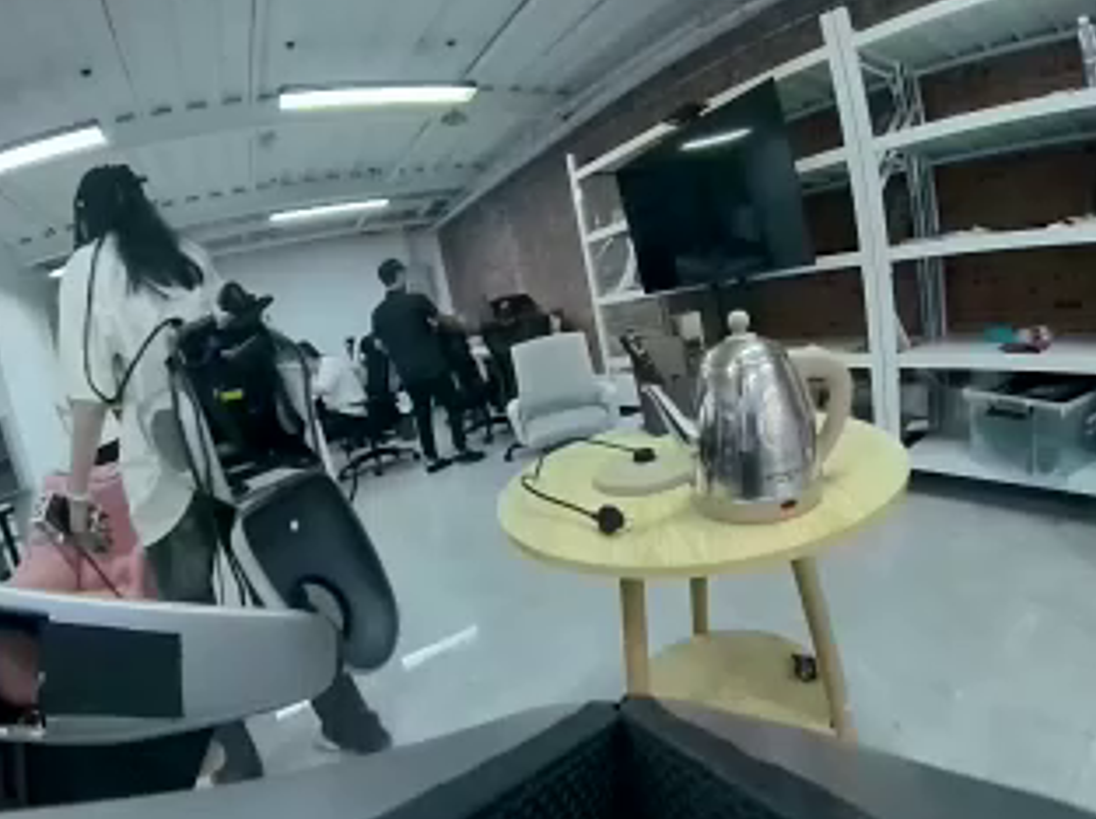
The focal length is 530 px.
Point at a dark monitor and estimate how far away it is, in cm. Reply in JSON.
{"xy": [716, 208], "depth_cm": 216.1}
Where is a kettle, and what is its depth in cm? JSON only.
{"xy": [761, 446], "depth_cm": 54.1}
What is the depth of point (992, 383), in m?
1.791
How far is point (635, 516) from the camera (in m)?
0.631
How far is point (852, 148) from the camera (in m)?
1.810
